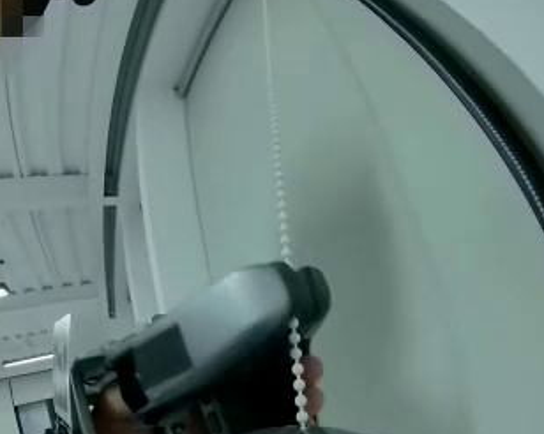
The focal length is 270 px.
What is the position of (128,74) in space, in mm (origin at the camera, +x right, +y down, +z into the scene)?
(-771, -797, 1385)

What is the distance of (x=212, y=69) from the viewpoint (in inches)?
41.27

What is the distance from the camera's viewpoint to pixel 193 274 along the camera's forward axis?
0.816 metres

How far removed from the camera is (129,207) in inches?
77.73

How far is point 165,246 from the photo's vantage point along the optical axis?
82.9 cm

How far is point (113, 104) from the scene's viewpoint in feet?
4.950

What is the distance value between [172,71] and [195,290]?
1066 millimetres

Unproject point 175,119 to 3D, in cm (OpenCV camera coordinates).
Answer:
(-43.2, -45.3, 122.6)

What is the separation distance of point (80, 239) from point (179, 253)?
2.339 meters

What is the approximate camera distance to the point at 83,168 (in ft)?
6.223

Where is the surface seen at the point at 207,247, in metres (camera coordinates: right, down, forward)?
(-0.206, 0.093, 0.851)

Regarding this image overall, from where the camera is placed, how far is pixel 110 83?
4.287ft

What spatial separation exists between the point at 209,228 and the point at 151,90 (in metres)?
0.863

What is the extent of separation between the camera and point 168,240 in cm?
84.5

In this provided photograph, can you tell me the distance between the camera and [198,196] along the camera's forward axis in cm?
97.1
